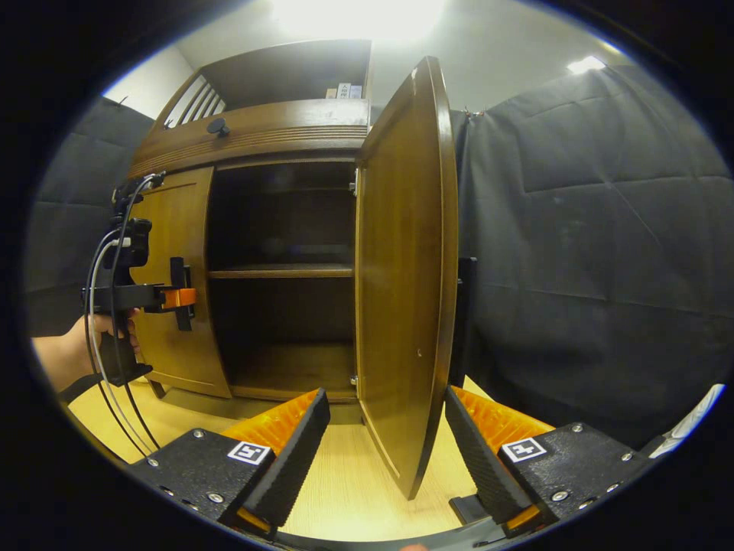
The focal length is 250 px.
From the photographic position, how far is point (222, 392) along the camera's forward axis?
404mm

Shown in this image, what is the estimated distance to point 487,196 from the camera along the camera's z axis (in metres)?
0.84

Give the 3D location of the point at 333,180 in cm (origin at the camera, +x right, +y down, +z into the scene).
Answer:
(-8.0, -24.8, 52.6)

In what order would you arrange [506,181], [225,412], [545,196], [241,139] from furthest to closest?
[506,181]
[545,196]
[225,412]
[241,139]

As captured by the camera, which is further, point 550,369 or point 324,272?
point 550,369

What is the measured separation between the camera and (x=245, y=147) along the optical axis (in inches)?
13.93

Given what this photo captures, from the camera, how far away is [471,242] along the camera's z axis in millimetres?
912

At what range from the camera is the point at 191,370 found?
0.38m

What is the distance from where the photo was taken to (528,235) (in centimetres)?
64.3

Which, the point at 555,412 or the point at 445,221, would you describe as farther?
the point at 555,412

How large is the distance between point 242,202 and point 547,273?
90.9cm

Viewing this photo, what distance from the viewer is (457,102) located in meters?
1.02

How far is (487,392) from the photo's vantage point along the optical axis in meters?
0.74

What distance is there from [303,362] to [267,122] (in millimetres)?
618

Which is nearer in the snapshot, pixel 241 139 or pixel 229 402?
pixel 241 139

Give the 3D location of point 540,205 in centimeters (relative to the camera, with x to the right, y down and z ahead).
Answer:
(53.6, -25.6, 59.7)

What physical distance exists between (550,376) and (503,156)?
904mm

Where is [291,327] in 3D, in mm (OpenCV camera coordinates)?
(-236, 182, 720)

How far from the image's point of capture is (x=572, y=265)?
0.49 metres

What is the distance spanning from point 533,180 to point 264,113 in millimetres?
796

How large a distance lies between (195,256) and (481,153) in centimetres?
112.0

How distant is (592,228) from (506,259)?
334mm

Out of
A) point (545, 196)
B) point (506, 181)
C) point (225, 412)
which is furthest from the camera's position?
point (506, 181)
